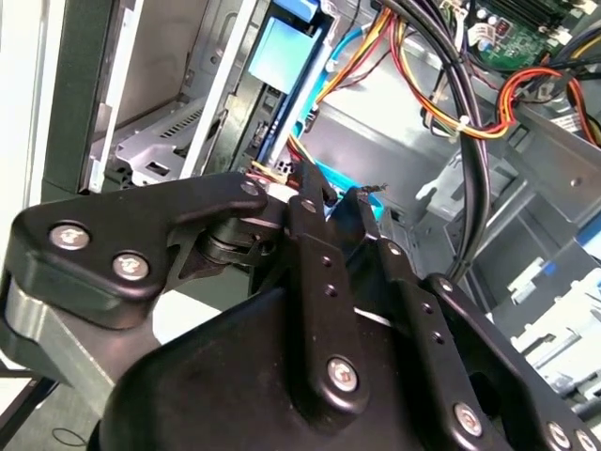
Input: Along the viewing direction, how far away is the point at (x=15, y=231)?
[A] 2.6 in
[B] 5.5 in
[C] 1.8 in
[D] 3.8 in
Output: A
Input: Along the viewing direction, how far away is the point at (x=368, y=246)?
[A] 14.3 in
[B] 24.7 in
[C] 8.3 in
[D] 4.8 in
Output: D
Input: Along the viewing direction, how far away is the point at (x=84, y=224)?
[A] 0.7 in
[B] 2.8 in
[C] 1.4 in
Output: B
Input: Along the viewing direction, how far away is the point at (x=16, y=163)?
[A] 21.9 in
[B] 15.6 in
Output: B
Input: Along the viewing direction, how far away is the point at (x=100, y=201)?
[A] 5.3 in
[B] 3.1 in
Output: B
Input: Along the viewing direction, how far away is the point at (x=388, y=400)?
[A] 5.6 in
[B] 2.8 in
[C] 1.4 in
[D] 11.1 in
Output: B
